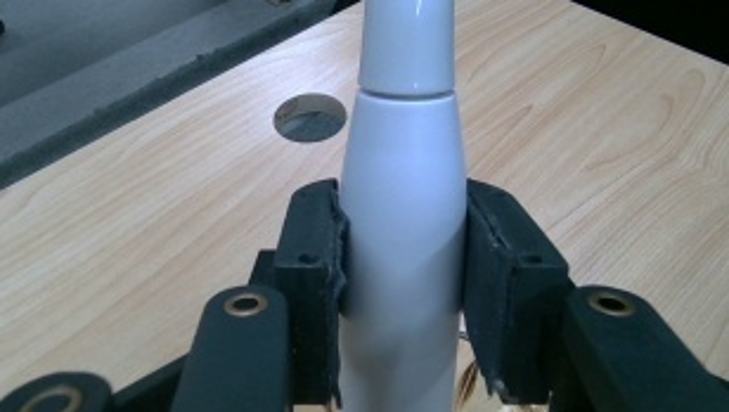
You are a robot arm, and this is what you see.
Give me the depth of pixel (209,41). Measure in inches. 56.6 in
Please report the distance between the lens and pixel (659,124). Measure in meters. 0.337 m
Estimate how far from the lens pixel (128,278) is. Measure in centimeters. 27.1 cm
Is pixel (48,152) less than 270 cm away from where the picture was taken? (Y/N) Y
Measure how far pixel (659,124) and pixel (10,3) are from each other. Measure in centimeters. 193.1 cm
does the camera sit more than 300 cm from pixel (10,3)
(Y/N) N
